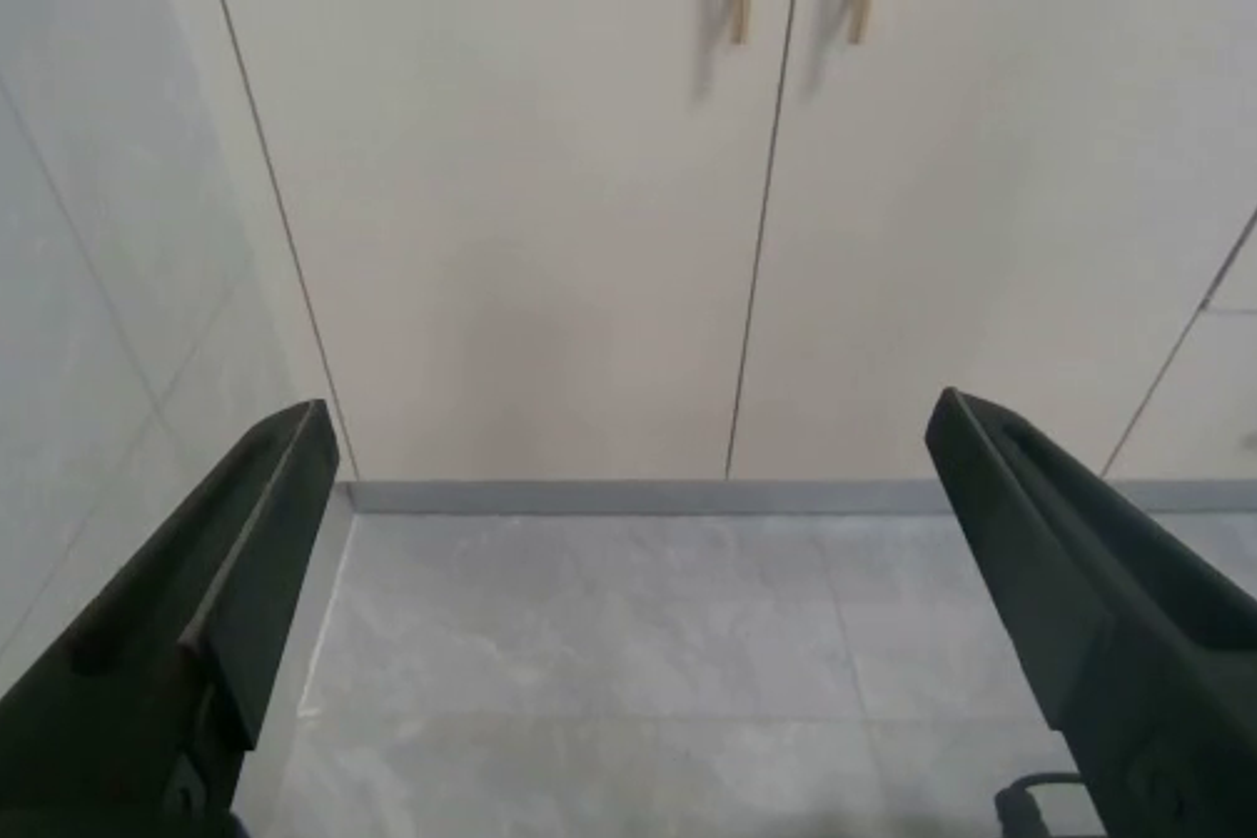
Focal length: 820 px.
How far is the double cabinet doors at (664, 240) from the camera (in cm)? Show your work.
True size ≈ 74.9 cm
Opposite edges: (293, 240), (1233, 240)
Size in the image = 1233 − 293 = 940 px
Distance from the camera = focal length × true size / size in the image = 820 × 74.9 / 940 = 65.3 cm
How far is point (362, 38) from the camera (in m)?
0.534
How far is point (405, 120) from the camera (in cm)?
57.1
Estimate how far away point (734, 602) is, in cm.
83.0
